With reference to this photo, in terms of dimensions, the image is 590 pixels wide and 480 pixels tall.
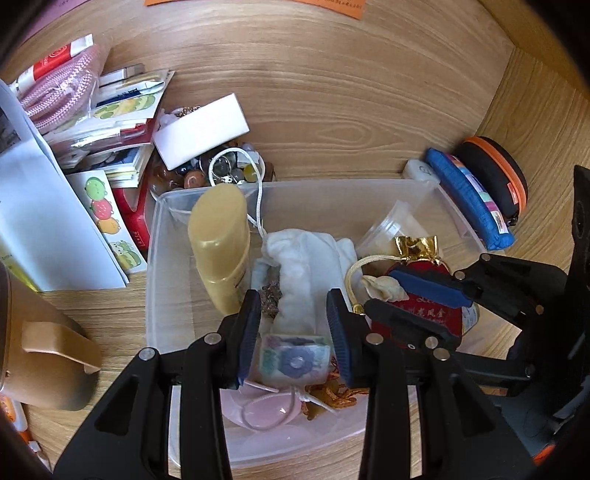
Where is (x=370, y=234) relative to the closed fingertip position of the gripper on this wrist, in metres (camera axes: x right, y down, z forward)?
(0.059, -0.038, 0.040)

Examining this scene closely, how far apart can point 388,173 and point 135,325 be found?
0.386 meters

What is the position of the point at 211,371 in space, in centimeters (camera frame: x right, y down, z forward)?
(-2.8, 4.3, 6.2)

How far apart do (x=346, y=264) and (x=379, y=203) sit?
0.072 meters

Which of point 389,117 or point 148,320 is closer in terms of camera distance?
point 148,320

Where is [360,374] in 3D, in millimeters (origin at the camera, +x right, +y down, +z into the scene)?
(22, 45, 64)

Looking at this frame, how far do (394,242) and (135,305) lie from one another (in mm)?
215

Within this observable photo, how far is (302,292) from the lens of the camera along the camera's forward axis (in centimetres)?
11.4

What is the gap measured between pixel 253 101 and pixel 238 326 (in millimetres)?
212

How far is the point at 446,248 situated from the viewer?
0.258 m

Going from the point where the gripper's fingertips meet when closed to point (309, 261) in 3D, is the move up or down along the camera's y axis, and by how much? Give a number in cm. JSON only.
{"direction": "up", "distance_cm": 2.2}

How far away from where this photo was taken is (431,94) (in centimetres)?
23.3

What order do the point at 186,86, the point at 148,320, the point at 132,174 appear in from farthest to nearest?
the point at 186,86, the point at 132,174, the point at 148,320

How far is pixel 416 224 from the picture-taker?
17.1 cm

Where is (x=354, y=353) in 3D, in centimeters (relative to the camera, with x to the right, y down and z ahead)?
(2.1, 4.1, 7.2)

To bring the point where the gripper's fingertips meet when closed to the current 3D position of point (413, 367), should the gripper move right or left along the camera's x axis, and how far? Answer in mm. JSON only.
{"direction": "right", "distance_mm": 42}

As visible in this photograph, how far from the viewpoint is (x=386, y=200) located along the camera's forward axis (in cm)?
19.4

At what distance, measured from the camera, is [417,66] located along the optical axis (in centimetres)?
19.5

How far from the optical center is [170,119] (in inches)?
5.54

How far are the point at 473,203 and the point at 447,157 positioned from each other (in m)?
0.092

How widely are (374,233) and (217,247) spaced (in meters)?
0.123

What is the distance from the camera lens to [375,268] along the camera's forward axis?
16.3 centimetres

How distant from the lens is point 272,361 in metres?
0.101

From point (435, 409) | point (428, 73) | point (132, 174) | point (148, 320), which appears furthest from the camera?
point (428, 73)

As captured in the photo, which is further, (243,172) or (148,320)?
(243,172)

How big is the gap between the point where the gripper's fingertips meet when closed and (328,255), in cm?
3.3

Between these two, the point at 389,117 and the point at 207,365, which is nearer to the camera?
the point at 207,365
